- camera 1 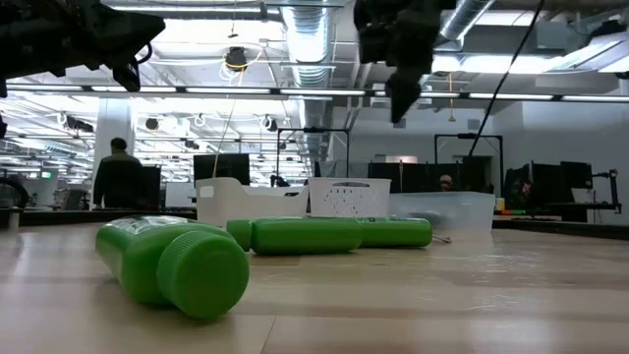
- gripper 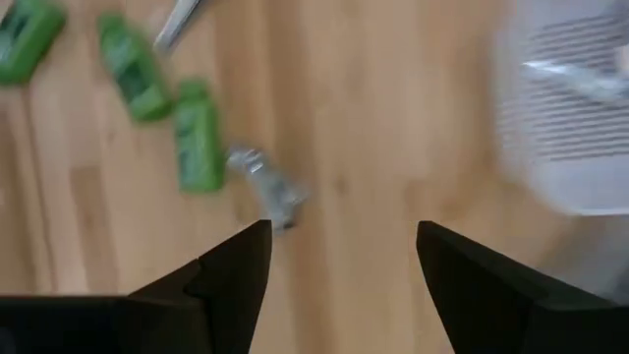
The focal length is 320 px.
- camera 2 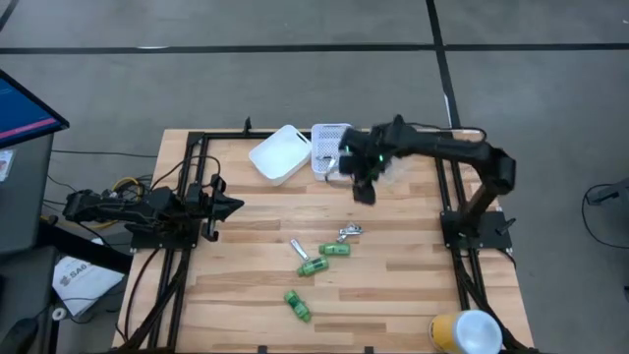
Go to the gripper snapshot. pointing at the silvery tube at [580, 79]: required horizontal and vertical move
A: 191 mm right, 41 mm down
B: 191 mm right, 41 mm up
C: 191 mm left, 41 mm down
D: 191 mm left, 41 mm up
B
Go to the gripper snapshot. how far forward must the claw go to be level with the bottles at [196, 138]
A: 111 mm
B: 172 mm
B
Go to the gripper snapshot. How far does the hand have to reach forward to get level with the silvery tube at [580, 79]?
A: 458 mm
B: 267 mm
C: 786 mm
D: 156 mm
D
